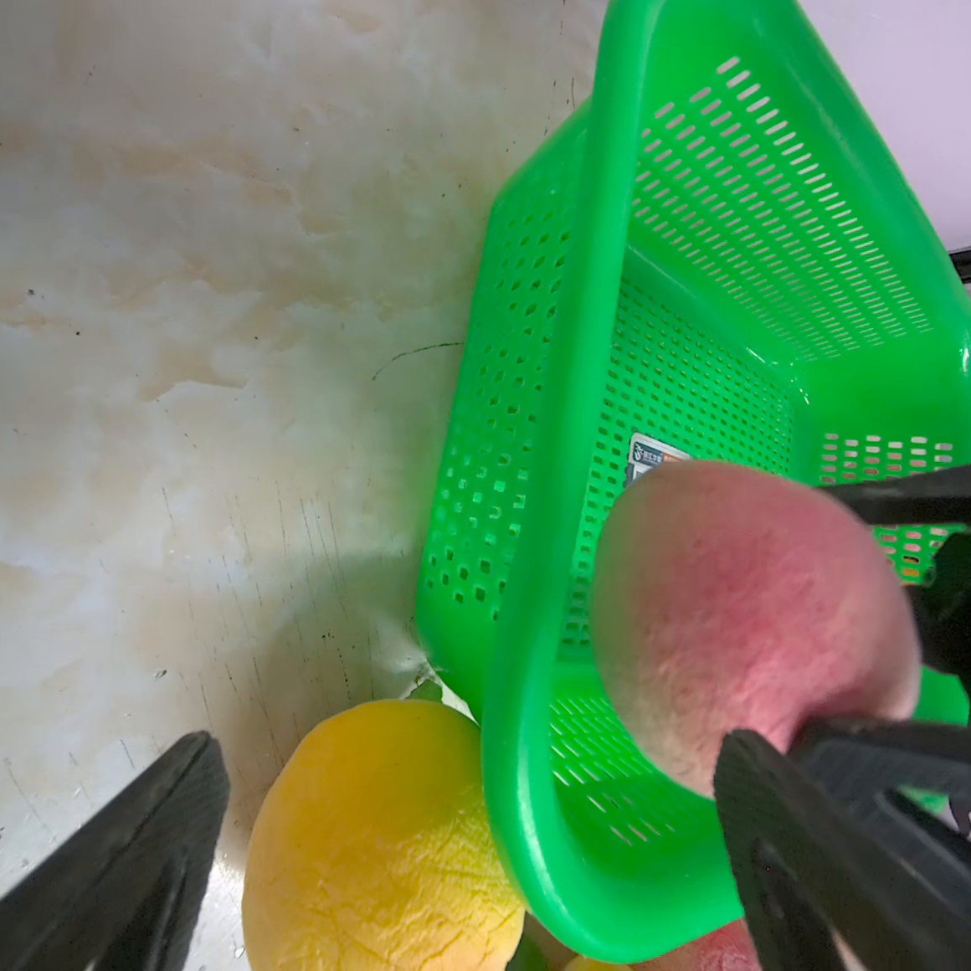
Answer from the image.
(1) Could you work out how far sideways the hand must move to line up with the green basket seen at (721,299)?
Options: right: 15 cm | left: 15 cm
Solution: right: 15 cm
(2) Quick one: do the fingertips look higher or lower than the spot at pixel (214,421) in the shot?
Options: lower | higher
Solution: lower
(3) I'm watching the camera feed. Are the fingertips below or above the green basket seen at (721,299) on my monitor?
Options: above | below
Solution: below
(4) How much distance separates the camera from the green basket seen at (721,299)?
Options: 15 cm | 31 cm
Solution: 31 cm
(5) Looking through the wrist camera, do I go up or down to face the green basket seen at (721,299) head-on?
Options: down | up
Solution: up
